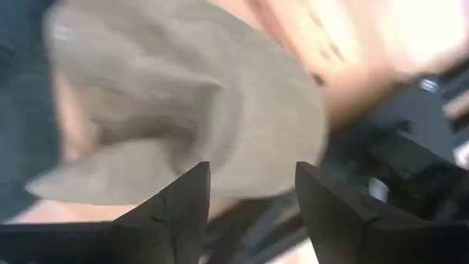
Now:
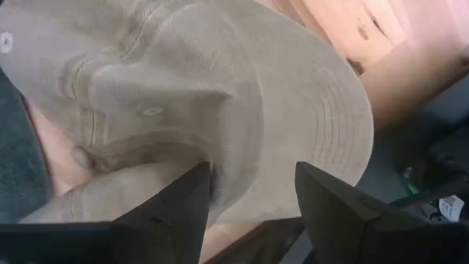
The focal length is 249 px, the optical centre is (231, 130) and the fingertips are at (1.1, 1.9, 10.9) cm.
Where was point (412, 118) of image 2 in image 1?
[355, 124]
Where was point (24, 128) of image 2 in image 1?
[47, 101]
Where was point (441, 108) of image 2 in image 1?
[377, 116]
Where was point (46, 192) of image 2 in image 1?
[57, 157]
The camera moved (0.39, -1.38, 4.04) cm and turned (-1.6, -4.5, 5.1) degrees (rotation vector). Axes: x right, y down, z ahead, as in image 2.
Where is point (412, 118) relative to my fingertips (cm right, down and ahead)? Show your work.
Same point in image 1: (355, 124)
Lens distortion: small
Without the rotation = (355, 124) rotated by (1.6, 4.5, -5.1) degrees = (379, 104)
Parallax in x = 379 - 412 = -33 px
Pixels from centre = 379 - 231 = 148 px
Depth = (focal length · move right - pixels from centre · move ahead) / parallax = (249 · 0.39 - 148 · 4.04) / (-33) = (97.11 - 597.92) / (-33) = -500.81 / (-33) = 15.2 cm
Right of the camera ≈ 11.2 cm
Down from the camera ≈ -0.7 cm
From the fingertips = (right, down, depth) - fingertips = (11.2, -0.7, 15.2) - (1.1, 1.9, 10.9) = (10.1, -2.6, 4.3) cm
Between the fingers? no
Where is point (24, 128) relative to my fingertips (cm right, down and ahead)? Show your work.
Same point in image 1: (47, 101)
Lens distortion: small
Without the rotation = (47, 101) rotated by (1.6, 4.5, -5.1) degrees = (73, 110)
Parallax in x = 73 - 24 = 49 px
Pixels from centre = 73 - 231 = -158 px
Depth = (focal length · move right - pixels from centre · move ahead) / parallax = (249 · 0.39 - (-158) · 4.04) / 49 = (97.11 - (-638.32)) / 49 = 735.43 / 49 = 15.0 cm
Right of the camera = (x - centre x) · depth / focal length = (24 - 231) · 15.0 / 249 = -12.5 cm
Down from the camera = (y - centre y) · depth / focal length = (128 - 130) · 15.0 / 249 = -0.1 cm
From the fingertips = (right, down, depth) - fingertips = (-12.5, -0.1, 15.0) - (1.1, 1.9, 10.9) = (-13.6, -2.0, 4.1) cm
Between the fingers? no
